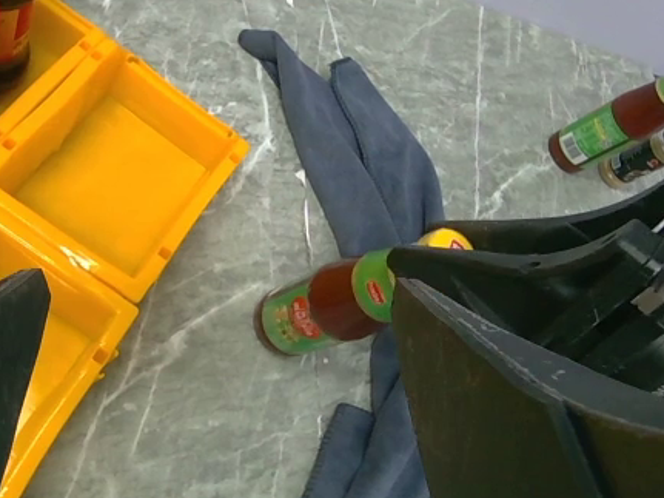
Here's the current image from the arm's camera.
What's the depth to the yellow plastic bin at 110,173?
0.451 m

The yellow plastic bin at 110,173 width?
0.116 m

